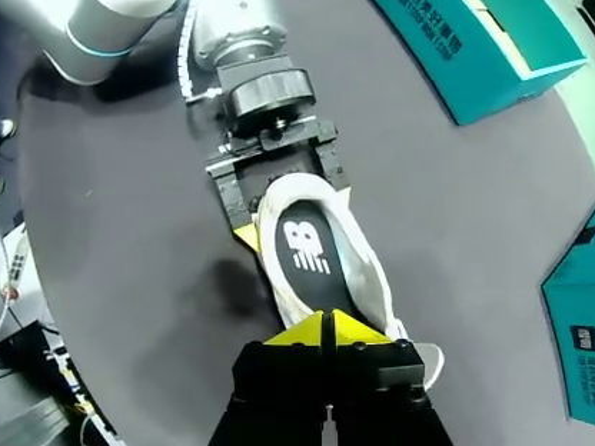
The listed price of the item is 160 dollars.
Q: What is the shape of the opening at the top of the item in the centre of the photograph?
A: An elongated oval
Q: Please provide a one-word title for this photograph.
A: Robotics
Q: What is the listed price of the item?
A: 160 dollars
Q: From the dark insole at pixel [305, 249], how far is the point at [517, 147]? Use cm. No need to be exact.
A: Estimated: 39 cm.
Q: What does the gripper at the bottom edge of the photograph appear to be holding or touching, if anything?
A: A white shoe
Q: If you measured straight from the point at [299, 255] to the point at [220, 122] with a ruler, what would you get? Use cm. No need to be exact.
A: I'd say 18 cm.
